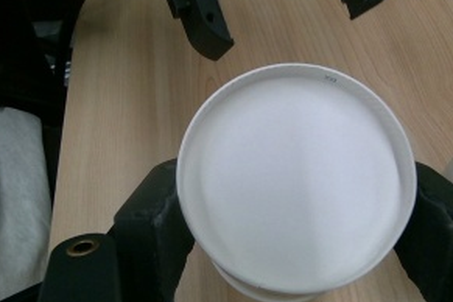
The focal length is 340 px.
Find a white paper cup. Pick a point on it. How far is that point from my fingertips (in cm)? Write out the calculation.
Where the fingertips would meet: at (287, 183), depth ≈ 11.2 cm
White paper cup: at (296, 182), depth ≈ 7.9 cm
Forward = object depth − fingertip depth = 7.9 − 11.2 = -3.3 cm
Right of the fingertips ≈ -0.1 cm
Down from the fingertips ≈ -0.2 cm
Distance = √(forward² + right² + down²) = √((-3.3)² + (-0.1)² + (-0.2)²) = 3.3 cm
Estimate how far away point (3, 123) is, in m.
0.307
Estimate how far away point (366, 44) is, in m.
0.271
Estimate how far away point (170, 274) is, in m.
0.076
